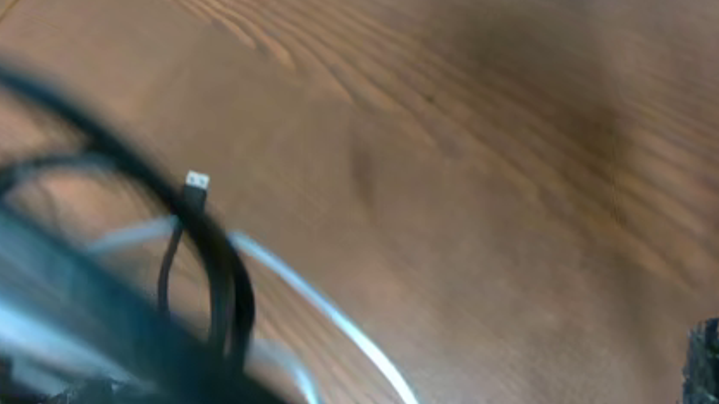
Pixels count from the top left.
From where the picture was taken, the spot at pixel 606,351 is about 29.1 centimeters away.
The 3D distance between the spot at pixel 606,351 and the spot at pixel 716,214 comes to 9.7 centimeters.
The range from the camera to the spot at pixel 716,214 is 29.3 centimeters.
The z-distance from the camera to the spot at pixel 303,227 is 41.0 centimeters.
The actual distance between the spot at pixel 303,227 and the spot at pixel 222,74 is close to 19.4 centimeters.
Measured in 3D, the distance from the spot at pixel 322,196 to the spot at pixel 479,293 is 14.1 centimeters.
